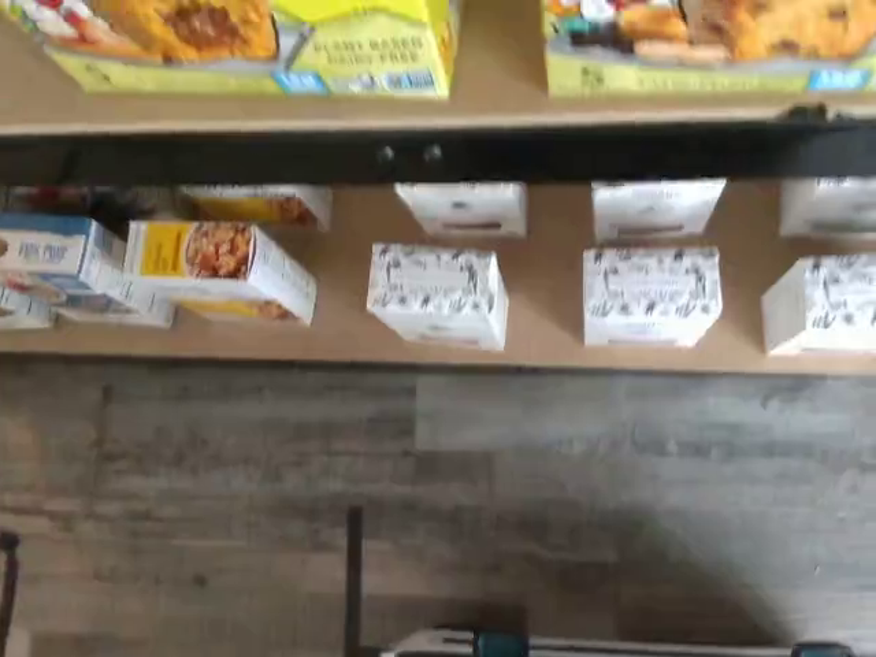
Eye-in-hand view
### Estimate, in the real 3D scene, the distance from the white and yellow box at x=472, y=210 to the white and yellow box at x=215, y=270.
approx 0.282 m

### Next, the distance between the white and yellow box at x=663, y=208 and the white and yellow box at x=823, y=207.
Looks like 0.154 m.

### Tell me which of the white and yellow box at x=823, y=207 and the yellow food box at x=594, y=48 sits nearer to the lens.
The yellow food box, by the look of it.

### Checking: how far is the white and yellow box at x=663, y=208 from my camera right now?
About 0.857 m.

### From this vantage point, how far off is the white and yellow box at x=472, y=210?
Close to 0.906 m.

